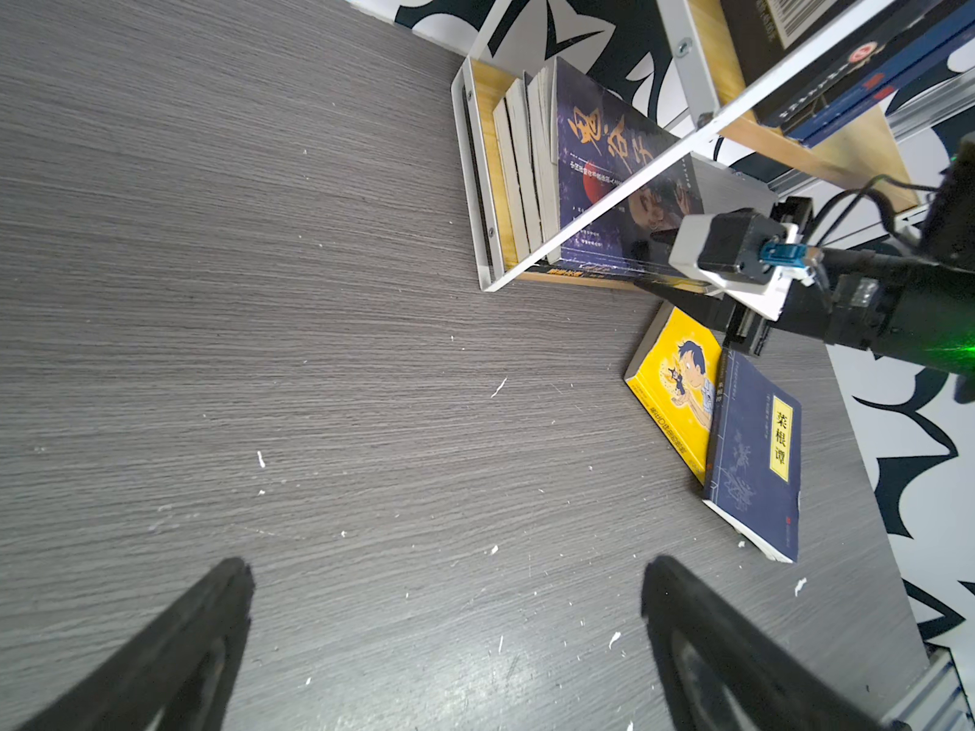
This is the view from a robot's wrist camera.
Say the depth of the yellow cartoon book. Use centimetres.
43.5
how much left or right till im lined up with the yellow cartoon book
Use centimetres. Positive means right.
24.5
